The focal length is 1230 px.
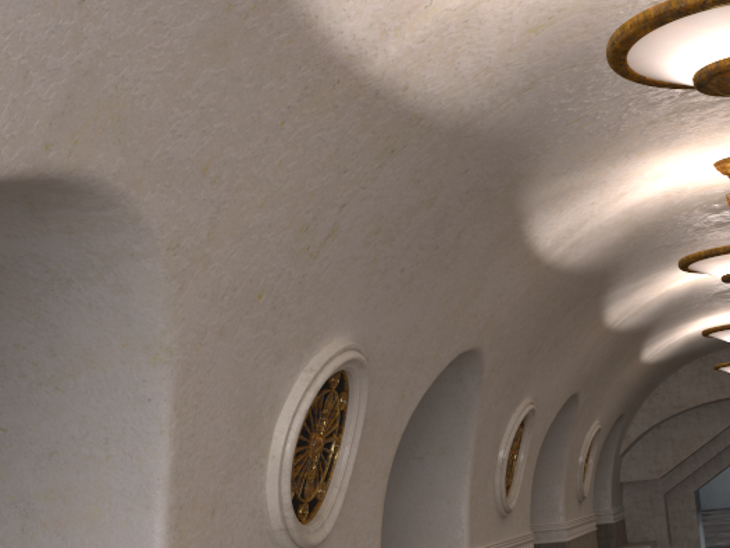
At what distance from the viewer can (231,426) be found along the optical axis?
599 cm

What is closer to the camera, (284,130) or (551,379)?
(284,130)

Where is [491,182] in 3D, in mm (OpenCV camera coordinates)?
(760, -548, 7379)

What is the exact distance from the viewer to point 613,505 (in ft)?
74.6

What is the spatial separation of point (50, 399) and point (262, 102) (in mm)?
1659

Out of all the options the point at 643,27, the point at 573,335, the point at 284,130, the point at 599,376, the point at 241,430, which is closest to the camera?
the point at 643,27

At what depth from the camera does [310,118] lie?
5182 mm

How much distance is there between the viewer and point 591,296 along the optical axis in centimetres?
1208

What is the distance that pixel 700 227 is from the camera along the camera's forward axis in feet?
37.0

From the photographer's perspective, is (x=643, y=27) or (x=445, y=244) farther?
(x=445, y=244)

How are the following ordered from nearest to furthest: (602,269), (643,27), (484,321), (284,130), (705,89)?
(643,27) < (705,89) < (284,130) < (484,321) < (602,269)

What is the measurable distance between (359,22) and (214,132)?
2.36 feet

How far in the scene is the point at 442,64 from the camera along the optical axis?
5599 millimetres

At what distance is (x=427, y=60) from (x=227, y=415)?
1909 millimetres

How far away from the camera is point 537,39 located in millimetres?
5871

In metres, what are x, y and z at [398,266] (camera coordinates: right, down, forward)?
(0.20, -0.05, 7.21)

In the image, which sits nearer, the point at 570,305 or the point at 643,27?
the point at 643,27

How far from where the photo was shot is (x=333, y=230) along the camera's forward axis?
6.12m

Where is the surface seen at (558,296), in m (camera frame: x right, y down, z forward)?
(1.75, 0.21, 11.06)

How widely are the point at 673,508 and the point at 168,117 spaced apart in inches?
879

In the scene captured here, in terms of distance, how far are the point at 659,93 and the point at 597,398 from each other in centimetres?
1058

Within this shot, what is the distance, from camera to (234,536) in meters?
6.17

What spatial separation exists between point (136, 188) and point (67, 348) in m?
1.11
